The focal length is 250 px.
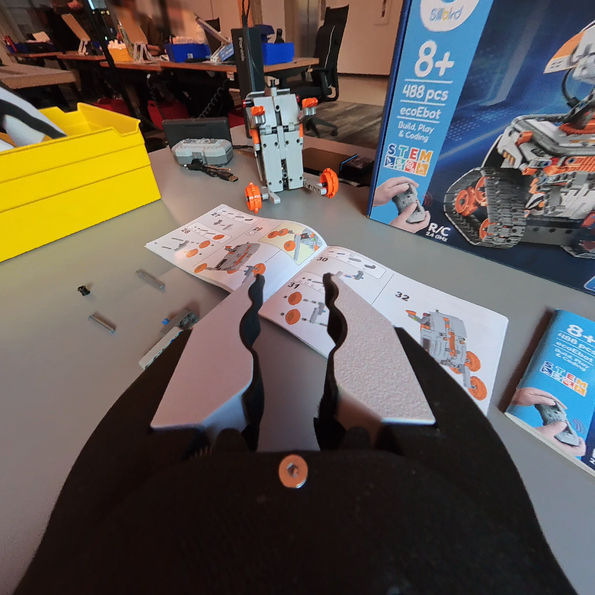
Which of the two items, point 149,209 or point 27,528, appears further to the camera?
point 149,209

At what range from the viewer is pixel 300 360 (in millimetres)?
195

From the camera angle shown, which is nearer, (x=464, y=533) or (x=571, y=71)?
(x=464, y=533)

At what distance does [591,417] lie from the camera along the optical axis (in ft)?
0.51

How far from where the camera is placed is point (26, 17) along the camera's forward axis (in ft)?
13.24

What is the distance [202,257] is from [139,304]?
0.261ft

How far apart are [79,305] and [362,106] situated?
4.98 meters

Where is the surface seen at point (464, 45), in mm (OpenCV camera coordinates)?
(127, -192, 190)

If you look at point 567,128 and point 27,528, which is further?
point 567,128

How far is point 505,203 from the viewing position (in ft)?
0.75

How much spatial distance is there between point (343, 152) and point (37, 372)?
22.26 inches

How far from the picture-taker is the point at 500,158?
0.21 metres

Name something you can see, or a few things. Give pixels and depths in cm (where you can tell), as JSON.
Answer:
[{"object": "open instruction booklet", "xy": [322, 273]}, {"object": "black pin", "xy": [83, 289], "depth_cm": 24.7}, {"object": "yellow bin", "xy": [71, 180], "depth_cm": 29.6}, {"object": "blue product box", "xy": [482, 129], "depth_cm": 21.0}, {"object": "small blue booklet", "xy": [560, 386], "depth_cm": 16.9}]

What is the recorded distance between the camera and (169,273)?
0.27m

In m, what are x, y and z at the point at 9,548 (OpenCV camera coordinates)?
(-0.146, 0.128, 0.127)

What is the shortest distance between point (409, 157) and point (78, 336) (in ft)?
1.17

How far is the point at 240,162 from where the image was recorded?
0.49 meters

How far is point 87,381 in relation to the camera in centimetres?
18.8
